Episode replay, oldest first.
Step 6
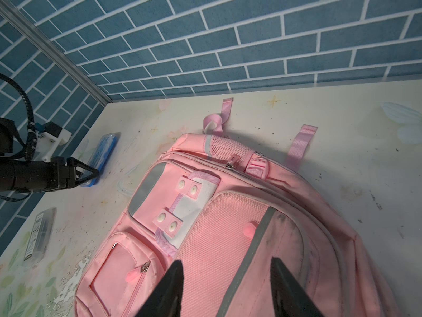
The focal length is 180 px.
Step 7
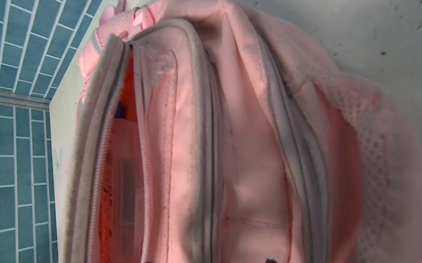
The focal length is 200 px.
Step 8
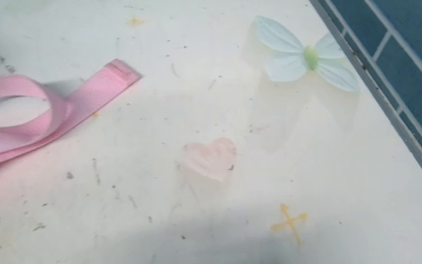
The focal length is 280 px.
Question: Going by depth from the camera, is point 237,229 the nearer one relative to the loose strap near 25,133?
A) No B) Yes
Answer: B

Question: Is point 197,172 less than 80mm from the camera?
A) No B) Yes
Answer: A

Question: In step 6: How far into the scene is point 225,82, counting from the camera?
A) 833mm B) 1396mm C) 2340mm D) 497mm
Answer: D

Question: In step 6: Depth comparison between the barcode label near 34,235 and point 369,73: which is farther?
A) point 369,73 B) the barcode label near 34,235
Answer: B

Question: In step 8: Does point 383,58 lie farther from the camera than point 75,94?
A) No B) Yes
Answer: B

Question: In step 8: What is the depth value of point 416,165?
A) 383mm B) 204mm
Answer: B

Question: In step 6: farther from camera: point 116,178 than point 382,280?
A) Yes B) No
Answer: A

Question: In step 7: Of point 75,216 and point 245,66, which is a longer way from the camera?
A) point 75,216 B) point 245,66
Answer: B

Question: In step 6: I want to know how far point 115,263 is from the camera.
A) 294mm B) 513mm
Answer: A

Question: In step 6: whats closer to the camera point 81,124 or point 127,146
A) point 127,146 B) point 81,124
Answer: A

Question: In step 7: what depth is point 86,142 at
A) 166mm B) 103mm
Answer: B

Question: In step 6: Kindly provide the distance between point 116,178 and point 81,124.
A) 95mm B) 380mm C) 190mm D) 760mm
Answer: B

